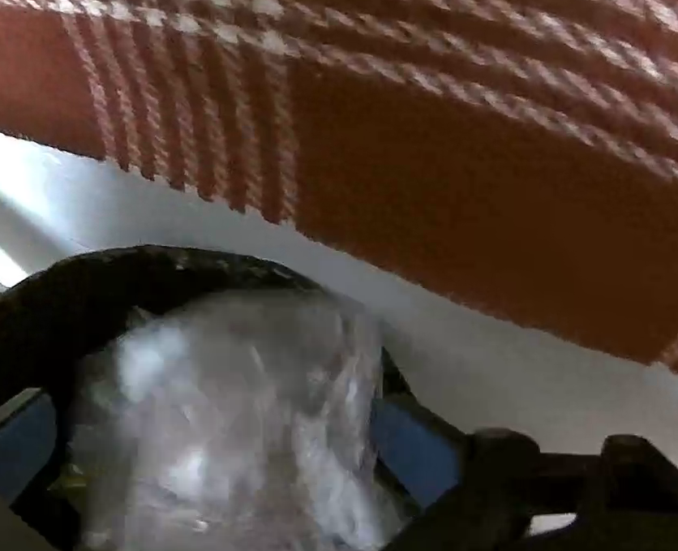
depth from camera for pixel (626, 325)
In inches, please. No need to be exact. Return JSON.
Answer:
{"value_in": 6}
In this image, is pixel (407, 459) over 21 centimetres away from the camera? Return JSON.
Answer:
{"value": false}
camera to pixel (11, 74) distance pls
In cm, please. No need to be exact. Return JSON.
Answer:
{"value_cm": 20}
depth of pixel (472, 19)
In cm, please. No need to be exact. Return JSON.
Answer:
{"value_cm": 11}
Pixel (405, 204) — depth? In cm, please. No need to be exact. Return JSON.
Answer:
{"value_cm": 16}
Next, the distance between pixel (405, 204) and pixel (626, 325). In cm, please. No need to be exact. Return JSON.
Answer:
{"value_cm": 7}
